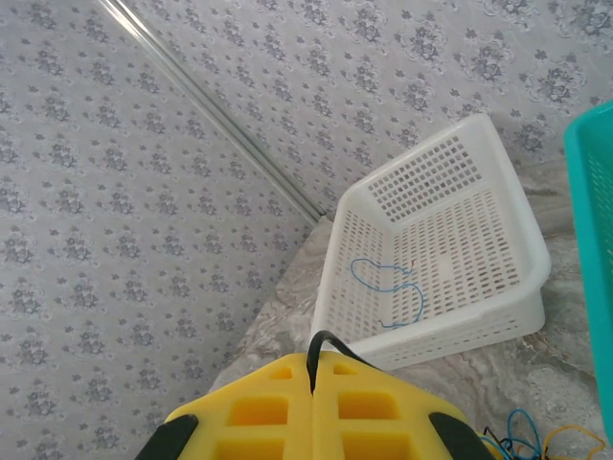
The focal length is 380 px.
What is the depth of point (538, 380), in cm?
34.1
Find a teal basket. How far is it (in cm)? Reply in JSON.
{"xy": [588, 136], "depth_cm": 37.3}
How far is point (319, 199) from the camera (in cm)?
95.0
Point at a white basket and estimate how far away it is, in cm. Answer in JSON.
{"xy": [445, 210], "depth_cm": 59.9}
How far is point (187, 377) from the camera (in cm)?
76.7
